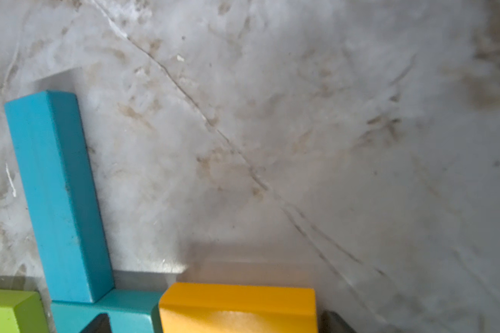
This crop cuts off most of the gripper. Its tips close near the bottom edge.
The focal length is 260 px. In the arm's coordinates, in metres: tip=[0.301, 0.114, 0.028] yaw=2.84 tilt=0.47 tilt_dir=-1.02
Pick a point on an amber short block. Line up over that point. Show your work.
Amber short block: pixel (239, 332)
Spot straight below the gripper: (219, 326)
Gap right in the image ≈ 0.008 m
Gap up in the image ≈ 0.000 m
Image right, in the arm's axes = (cos(yaw), sin(yaw)) = (cos(2.84), sin(2.84)) = (-0.955, 0.297)
Image up, in the arm's axes = (-sin(yaw), cos(yaw)) = (-0.297, -0.955)
Move = gap right * image right + gap up * image up = 0.008 * (-0.955, 0.297) + 0.000 * (-0.297, -0.955) = (-0.008, 0.002) m
Target = tip + move = (0.301, 0.114) + (-0.008, 0.002) = (0.293, 0.116) m
Length of the move = sqrt((-0.008)^2 + 0.002^2) = 0.008 m
Already lined up (within 0.02 m)? 0.008 < 0.02, so yes
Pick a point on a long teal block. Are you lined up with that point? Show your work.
Long teal block: pixel (43, 116)
Spot straight below the gripper: (219, 326)
Gap right in the image ≈ -0.077 m
Gap up in the image ≈ 0.072 m
Image right, in the arm's axes = (cos(yaw), sin(yaw)) = (cos(2.84), sin(2.84)) = (-0.955, 0.297)
Image up, in the arm's axes = (-sin(yaw), cos(yaw)) = (-0.297, -0.955)
Move = gap right * image right + gap up * image up = -0.077 * (-0.955, 0.297) + 0.072 * (-0.297, -0.955) = (0.052, -0.092) m
Target = tip + move = (0.301, 0.114) + (0.052, -0.092) = (0.353, 0.022) m
Length of the move = sqrt(0.052^2 + (-0.092)^2) = 0.106 m
Lined up (within 0.02 m)? 0.106 >= 0.02, so no
